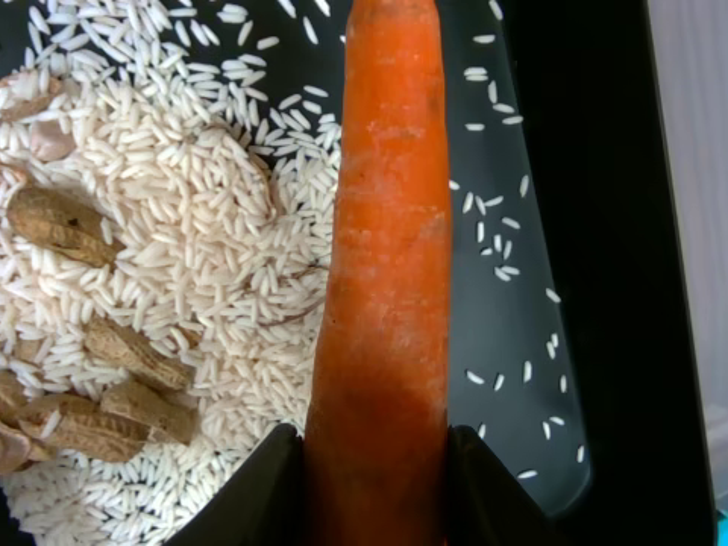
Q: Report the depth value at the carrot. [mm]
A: ~80mm
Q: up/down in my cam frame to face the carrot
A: up
